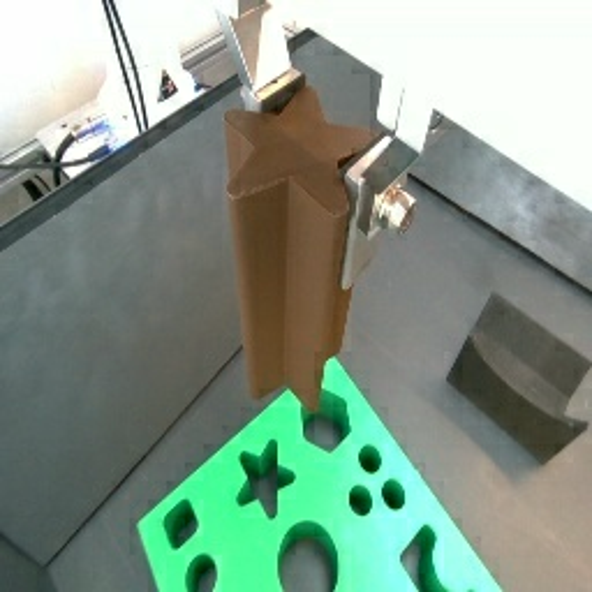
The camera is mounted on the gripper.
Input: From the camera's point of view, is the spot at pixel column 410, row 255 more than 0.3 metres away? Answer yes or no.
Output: yes
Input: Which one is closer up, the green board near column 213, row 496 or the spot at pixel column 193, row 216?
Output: the green board near column 213, row 496
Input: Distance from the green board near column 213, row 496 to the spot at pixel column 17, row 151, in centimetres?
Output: 67.7 centimetres
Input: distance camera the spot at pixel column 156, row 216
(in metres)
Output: 0.406 metres
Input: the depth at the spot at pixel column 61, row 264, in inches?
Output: 14.0 inches
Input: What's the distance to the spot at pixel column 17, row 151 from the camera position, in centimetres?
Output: 69.3 centimetres
